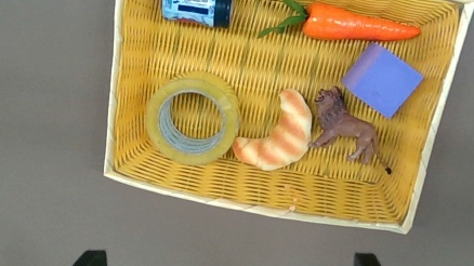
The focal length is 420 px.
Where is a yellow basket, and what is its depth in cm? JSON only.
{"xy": [328, 189], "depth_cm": 55.1}
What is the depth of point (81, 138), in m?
0.57
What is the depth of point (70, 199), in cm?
59.9
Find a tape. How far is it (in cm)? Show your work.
Pixel: (191, 151)
Opposite edges: (146, 118), (239, 118)
Apparent size = 239 - 146 = 93 px
Real size ≈ 11.3 cm
Distance = focal length · real size / apparent size = 420 · 11.3 / 93 = 51.0 cm
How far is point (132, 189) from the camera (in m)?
0.59
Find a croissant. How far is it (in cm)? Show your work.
Pixel: (271, 153)
Opposite edges: (252, 165), (307, 107)
Apparent size = √((307 - 252)² + (165 - 107)²) = 80 px
Real size ≈ 10.2 cm
Distance = focal length · real size / apparent size = 420 · 10.2 / 80 = 53.5 cm
